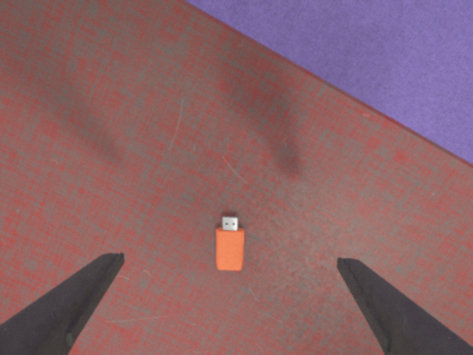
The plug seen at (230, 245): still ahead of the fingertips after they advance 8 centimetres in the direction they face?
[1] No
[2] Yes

1

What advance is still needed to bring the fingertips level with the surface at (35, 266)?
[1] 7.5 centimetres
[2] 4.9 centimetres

2

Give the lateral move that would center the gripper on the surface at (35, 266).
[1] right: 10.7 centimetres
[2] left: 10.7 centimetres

2

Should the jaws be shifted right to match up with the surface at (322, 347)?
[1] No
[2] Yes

2

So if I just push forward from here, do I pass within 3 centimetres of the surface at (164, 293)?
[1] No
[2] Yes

1

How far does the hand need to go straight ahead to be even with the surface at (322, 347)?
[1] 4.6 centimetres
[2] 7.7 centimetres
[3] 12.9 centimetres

1

